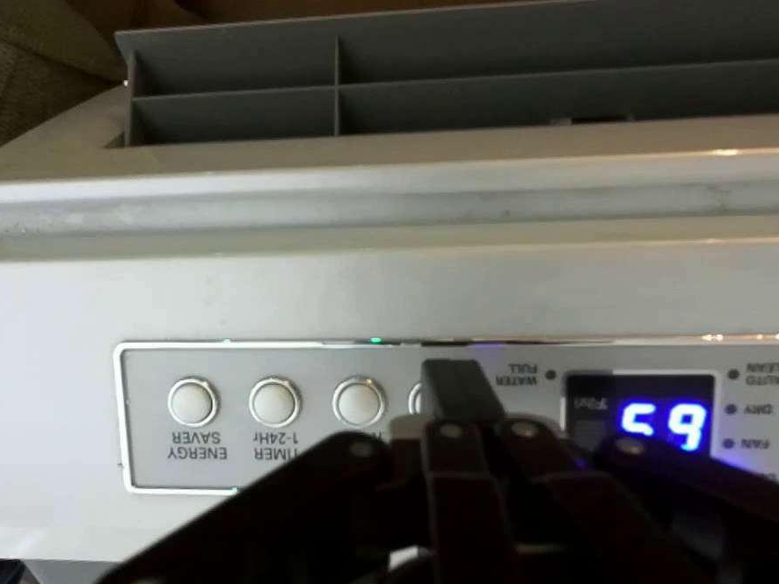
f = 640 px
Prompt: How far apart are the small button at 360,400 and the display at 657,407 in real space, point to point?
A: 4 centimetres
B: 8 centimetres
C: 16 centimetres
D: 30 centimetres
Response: B: 8 centimetres

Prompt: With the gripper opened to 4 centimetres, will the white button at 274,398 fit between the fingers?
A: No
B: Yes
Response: B: Yes

